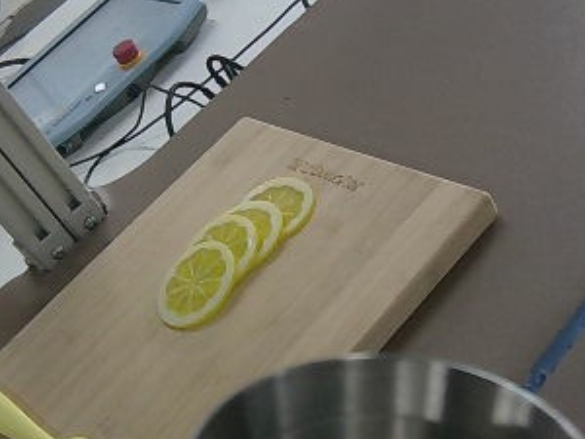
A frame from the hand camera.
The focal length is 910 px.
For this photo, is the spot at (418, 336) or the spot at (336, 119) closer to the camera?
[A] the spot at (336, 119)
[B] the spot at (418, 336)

[B]

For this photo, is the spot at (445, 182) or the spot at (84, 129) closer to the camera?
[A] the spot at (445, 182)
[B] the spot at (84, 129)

[A]

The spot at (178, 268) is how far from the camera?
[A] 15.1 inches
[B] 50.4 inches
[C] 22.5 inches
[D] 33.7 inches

[C]

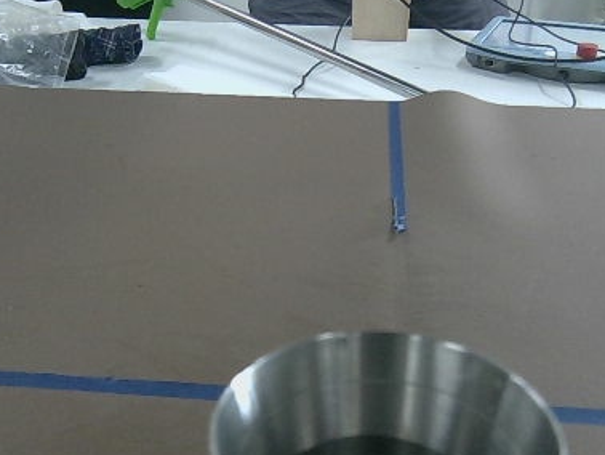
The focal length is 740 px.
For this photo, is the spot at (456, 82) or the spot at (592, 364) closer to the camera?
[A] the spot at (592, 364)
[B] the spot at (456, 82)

[A]

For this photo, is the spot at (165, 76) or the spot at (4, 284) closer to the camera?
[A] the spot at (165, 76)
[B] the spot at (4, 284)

[B]

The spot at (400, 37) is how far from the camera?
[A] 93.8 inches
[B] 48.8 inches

[B]

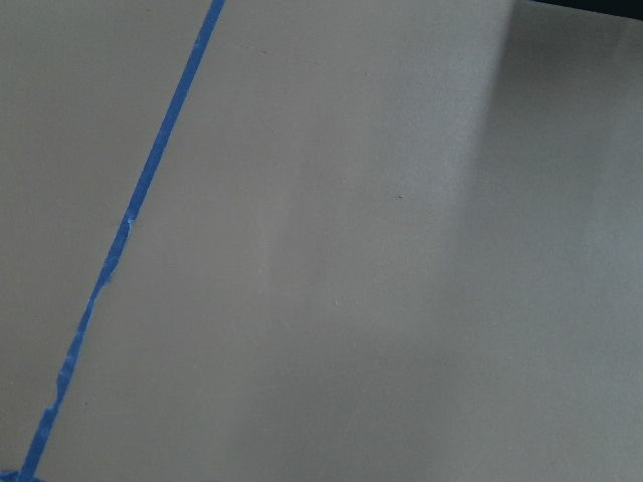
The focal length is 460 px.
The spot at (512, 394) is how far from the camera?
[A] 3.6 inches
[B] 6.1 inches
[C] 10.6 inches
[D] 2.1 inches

[C]

